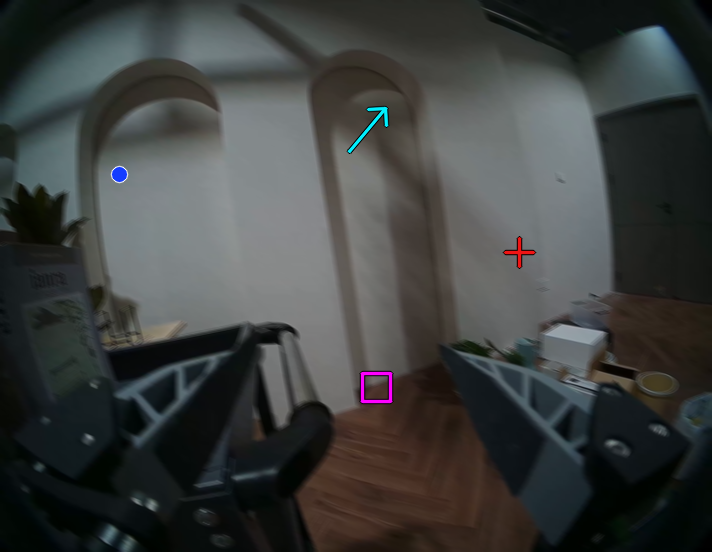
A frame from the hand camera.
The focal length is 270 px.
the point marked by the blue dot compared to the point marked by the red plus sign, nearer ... point marked by the blue dot
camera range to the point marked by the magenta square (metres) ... 1.82
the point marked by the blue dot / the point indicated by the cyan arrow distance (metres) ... 1.74
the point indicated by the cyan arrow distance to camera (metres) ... 1.80
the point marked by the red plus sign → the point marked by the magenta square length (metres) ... 1.47
